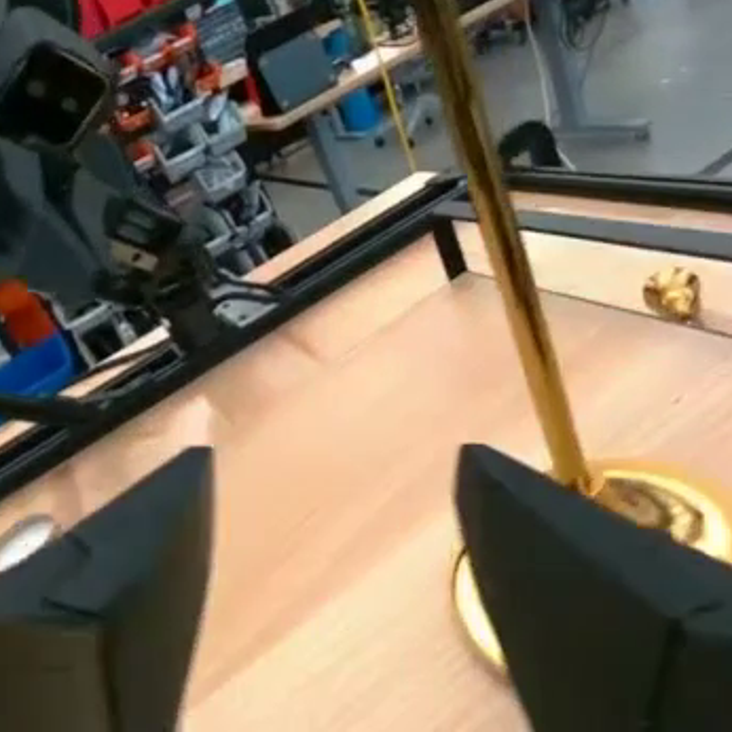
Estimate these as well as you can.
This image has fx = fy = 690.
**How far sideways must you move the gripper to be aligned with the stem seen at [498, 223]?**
About 2.9 cm to the right, I think.

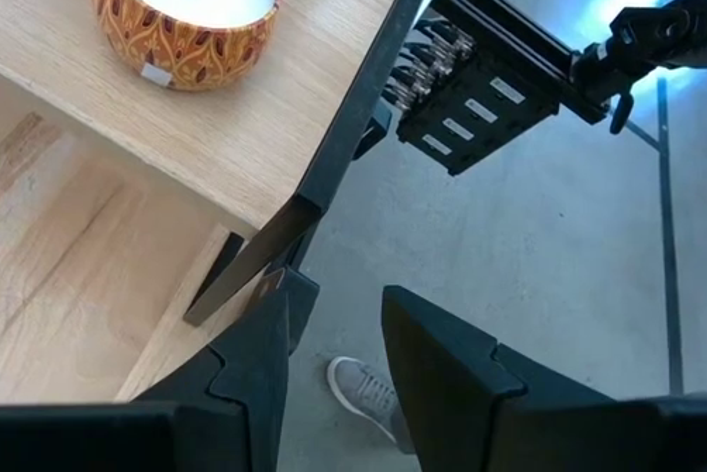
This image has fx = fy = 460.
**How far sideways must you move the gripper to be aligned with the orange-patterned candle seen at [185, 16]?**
About 4.3 cm to the left, I think.

